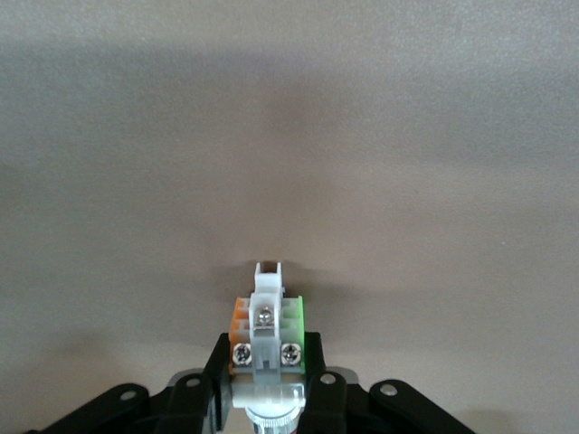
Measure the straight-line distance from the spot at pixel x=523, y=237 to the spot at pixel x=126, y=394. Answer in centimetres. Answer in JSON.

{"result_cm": 16.2}

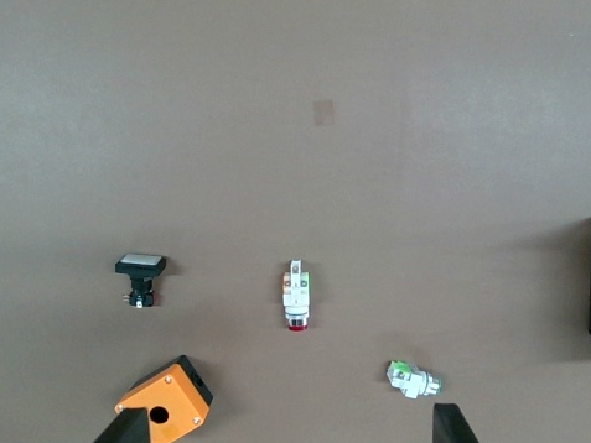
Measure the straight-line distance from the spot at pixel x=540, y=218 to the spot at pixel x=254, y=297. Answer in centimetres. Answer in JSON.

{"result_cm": 37.0}

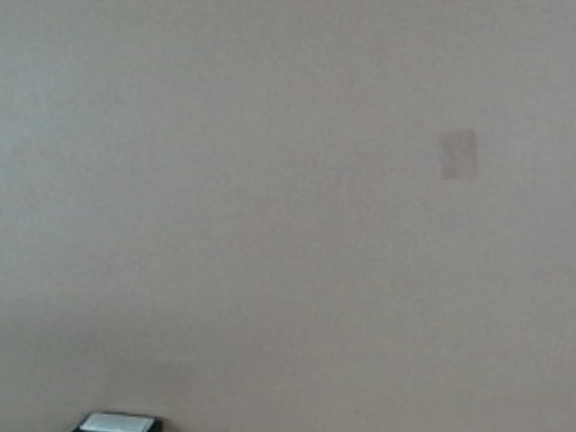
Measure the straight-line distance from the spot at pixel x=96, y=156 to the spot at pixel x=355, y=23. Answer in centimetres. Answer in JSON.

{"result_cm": 18.5}

